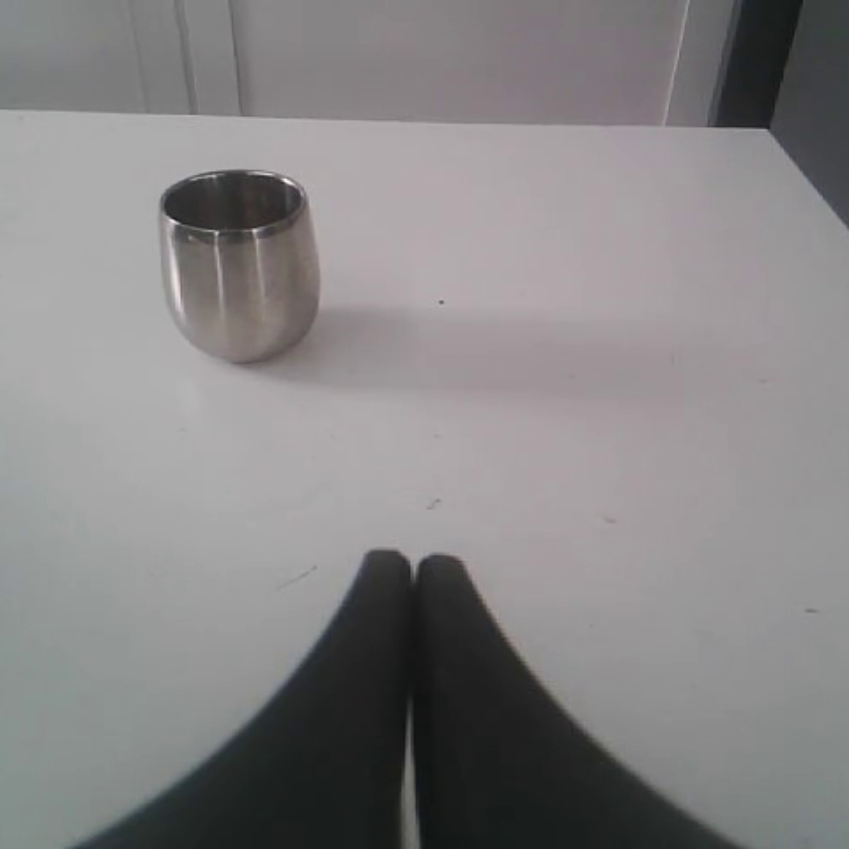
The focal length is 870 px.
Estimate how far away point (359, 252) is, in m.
0.533
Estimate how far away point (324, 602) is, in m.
0.317
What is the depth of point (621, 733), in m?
0.278
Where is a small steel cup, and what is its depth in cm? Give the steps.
Pixel: (232, 322)
Opposite edges: (232, 170), (249, 362)
Span in pixels = sqrt((249 - 232)^2 + (362 - 170)^2) = 193 px
Actual span ≈ 9.8 cm
Distance = focal length * actual span / span in pixels = 870 * 9.8 / 193 = 44.2 cm
